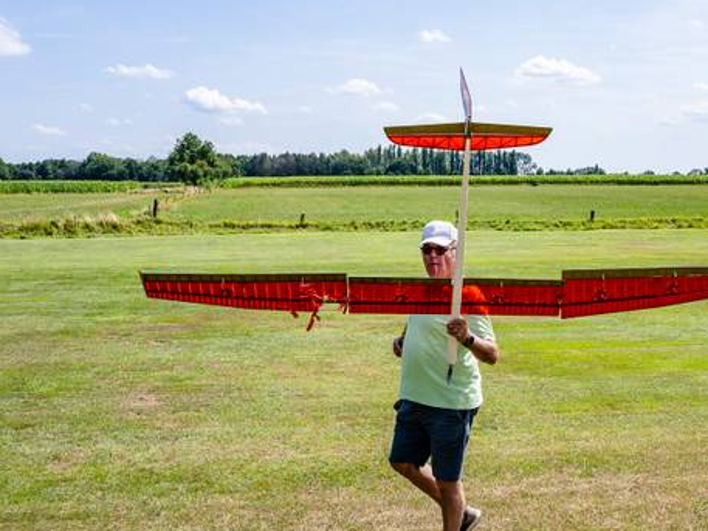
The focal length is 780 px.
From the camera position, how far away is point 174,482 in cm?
700

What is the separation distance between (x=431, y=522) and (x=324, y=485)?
114 cm

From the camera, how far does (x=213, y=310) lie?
52.1 ft

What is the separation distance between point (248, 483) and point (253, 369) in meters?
4.17

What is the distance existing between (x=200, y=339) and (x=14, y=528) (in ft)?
22.8

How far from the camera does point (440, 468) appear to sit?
5.14 meters

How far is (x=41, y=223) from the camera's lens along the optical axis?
3621 cm

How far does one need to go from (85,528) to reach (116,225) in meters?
33.1

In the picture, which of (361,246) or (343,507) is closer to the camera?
(343,507)

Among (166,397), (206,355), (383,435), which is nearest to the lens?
(383,435)

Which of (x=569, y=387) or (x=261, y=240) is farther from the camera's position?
(x=261, y=240)

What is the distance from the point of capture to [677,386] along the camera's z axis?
9774 millimetres

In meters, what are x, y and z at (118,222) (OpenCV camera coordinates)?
(-11.19, -2.08, 38.13)

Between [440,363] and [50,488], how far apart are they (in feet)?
12.7

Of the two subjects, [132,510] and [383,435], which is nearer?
[132,510]

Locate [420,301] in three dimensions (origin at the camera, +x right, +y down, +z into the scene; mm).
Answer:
(430, 228, 4951)

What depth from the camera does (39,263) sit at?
2409 centimetres

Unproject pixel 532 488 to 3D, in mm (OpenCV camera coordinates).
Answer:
(1534, 1919, 6596)

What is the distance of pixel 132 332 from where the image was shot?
1369 centimetres

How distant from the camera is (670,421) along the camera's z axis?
8331 mm

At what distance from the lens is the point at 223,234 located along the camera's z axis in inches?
1465

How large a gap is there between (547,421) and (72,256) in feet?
70.9

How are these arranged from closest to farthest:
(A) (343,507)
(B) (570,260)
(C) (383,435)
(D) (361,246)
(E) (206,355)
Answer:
1. (A) (343,507)
2. (C) (383,435)
3. (E) (206,355)
4. (B) (570,260)
5. (D) (361,246)
